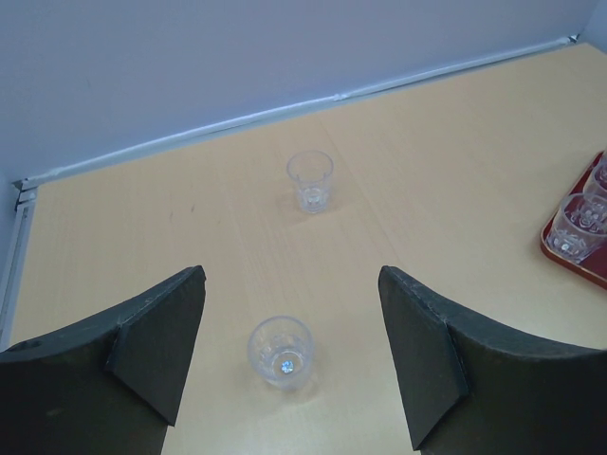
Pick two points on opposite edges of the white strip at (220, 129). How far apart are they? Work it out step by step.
Actual size ~ 112.7 cm
Opposite edges: (23, 182), (567, 37)
Size in pixels = sqrt((567 - 23)**2 + (182 - 37)**2) = 563 px
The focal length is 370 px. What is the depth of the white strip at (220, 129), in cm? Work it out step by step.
Depth = focal length * actual size / size in pixels = 370 * 112.7 / 563 = 74.1 cm
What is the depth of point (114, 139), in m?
0.660
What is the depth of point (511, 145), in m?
0.597
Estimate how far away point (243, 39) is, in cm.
59.6
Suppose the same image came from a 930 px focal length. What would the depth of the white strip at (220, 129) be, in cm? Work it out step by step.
Depth = focal length * actual size / size in pixels = 930 * 112.7 / 563 = 186.2 cm
